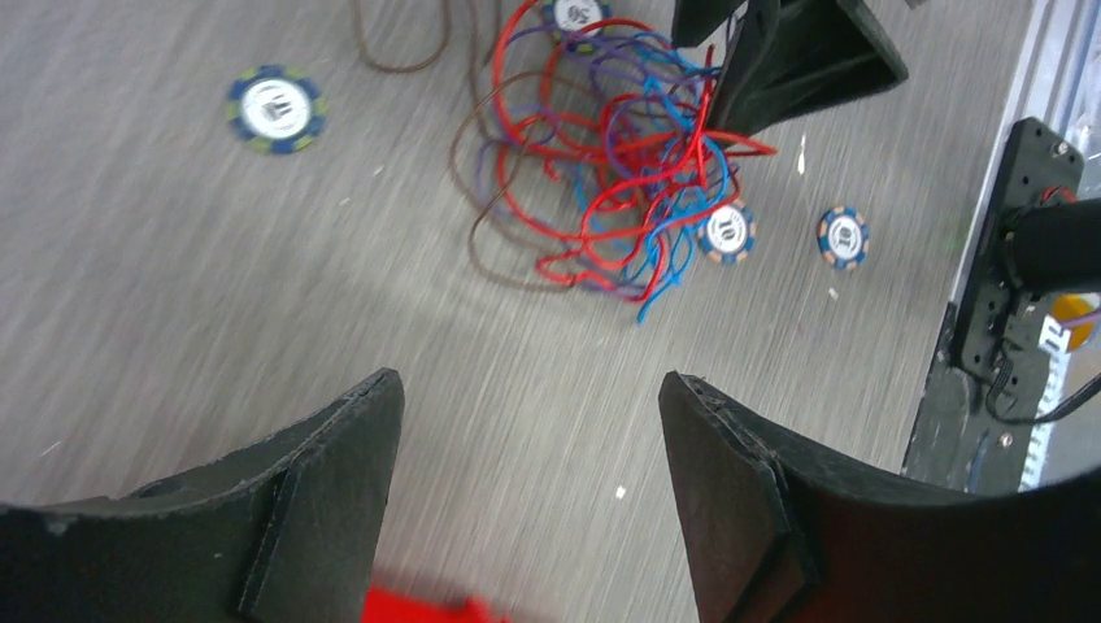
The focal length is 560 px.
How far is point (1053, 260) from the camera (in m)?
0.368
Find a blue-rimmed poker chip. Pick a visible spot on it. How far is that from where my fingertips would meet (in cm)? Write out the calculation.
Where the fingertips would meet: pixel (538, 382), depth ≈ 14.9 cm
Blue-rimmed poker chip: pixel (277, 109), depth ≈ 25.2 cm
Forward = object depth - fingertip depth = 25.2 - 14.9 = 10.3 cm
Right of the fingertips ≈ -12.0 cm
Down from the fingertips ≈ -11.0 cm
Distance = sqrt(forward^2 + right^2 + down^2) = sqrt(10.3^2 + (-12.0)^2 + (-11.0)^2) = 19.3 cm
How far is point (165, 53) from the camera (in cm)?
24.0
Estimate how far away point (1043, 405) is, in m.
0.414
